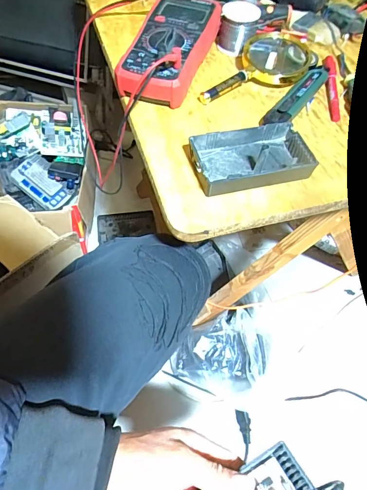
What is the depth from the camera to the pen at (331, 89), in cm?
49.1
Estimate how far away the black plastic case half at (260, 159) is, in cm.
39.7
